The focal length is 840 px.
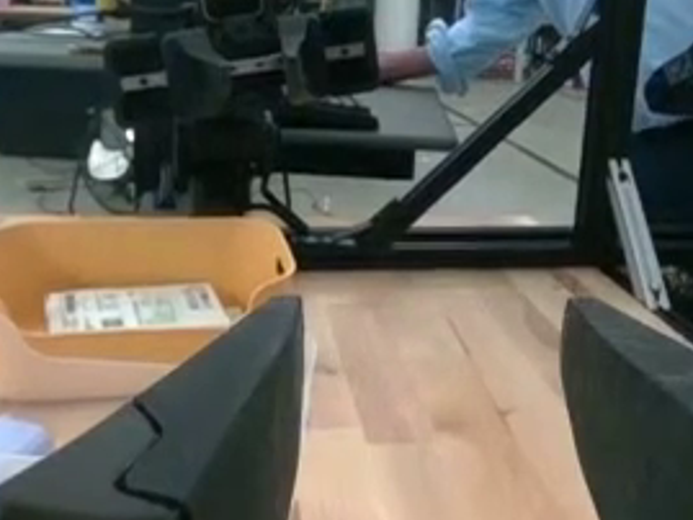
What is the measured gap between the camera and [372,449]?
39.9cm

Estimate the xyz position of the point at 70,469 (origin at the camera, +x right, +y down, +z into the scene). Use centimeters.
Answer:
(-2.1, 1.6, 6.4)

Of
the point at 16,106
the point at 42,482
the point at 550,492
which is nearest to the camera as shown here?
the point at 42,482

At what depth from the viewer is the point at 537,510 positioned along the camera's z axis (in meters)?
0.363

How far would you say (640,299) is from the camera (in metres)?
0.659

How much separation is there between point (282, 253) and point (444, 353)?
11.7cm

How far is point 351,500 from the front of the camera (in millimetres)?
366

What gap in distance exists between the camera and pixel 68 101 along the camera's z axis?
1.113 meters

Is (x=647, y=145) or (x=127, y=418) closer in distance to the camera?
(x=127, y=418)

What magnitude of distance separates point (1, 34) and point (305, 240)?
2.868ft

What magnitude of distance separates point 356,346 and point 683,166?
49.5cm

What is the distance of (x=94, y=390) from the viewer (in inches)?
16.94

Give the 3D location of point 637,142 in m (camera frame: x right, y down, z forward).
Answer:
(0.291, -0.118, 0.821)

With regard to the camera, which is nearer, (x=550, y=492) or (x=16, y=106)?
(x=550, y=492)

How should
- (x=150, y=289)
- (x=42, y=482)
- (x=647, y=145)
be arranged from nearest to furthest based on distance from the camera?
(x=42, y=482) → (x=150, y=289) → (x=647, y=145)

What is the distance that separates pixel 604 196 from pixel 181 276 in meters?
0.393

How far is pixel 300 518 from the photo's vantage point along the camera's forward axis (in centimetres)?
35.5

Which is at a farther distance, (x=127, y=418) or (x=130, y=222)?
(x=130, y=222)

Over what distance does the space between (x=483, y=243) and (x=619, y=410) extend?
589mm

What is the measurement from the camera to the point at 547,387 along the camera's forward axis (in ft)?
1.496

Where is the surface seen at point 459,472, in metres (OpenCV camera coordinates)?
(0.052, 0.096, 0.387)

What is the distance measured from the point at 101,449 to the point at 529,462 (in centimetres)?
35.2

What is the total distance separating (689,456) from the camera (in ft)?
0.244
